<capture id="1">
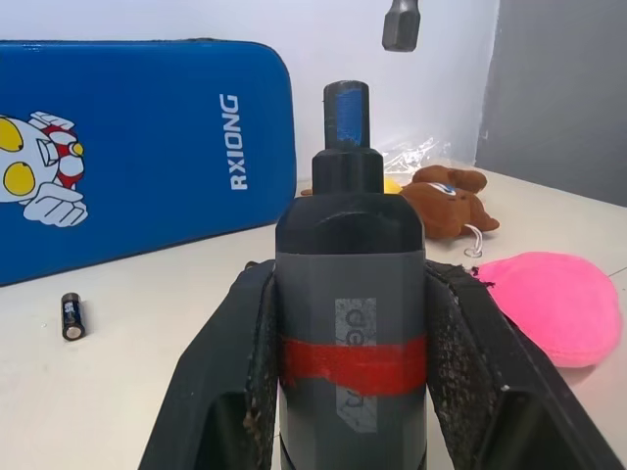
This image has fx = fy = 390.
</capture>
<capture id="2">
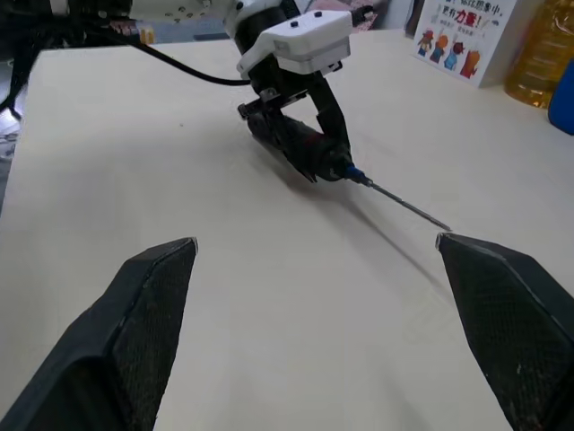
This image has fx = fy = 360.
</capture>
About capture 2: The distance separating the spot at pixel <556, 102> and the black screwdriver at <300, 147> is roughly 40 cm.
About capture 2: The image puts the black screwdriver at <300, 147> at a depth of 32 cm.
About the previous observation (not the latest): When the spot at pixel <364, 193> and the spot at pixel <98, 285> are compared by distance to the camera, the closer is the spot at pixel <364, 193>.
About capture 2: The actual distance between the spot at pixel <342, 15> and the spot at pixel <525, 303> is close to 24 cm.
